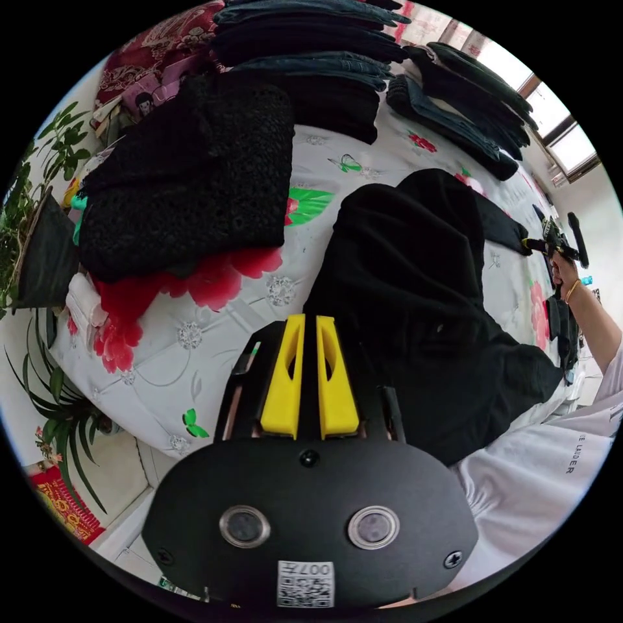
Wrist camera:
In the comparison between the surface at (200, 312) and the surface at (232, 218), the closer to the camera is the surface at (232, 218).
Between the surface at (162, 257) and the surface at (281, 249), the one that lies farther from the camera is the surface at (281, 249).
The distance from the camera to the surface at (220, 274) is 0.222 m.
